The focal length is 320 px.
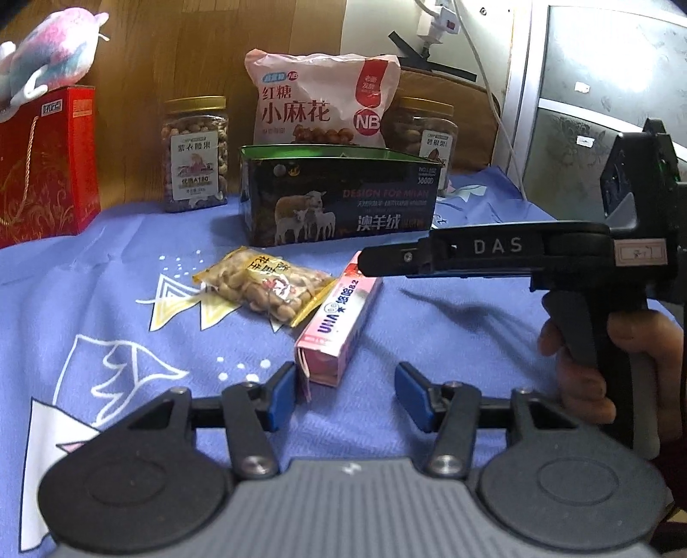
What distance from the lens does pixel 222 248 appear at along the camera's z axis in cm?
27.3

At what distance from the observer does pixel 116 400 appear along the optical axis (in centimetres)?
12.8

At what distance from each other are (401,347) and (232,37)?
0.499 m

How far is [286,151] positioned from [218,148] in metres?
0.099

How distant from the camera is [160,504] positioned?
4.2 cm

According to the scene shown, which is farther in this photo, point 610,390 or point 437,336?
point 437,336

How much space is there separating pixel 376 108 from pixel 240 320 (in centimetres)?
39.7

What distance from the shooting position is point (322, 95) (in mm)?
398

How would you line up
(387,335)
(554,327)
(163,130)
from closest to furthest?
(554,327) < (387,335) < (163,130)

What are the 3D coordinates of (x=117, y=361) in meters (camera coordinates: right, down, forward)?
(-0.136, 0.039, 0.147)

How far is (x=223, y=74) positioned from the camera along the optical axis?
1.238 feet

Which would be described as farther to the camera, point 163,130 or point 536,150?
point 536,150

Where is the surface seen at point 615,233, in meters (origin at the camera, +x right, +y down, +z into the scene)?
(0.111, -0.026, 0.098)

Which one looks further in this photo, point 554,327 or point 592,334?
point 554,327

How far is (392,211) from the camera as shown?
326 mm

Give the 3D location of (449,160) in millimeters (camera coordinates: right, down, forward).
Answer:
(169, -230, 496)

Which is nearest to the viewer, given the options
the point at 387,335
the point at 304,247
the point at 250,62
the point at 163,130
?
the point at 387,335

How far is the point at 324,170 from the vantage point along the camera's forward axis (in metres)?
0.273

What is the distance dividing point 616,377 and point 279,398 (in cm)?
16.9

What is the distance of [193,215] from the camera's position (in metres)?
0.353

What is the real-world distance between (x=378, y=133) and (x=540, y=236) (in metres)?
0.403

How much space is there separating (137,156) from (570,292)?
557mm

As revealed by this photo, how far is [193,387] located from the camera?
0.485ft
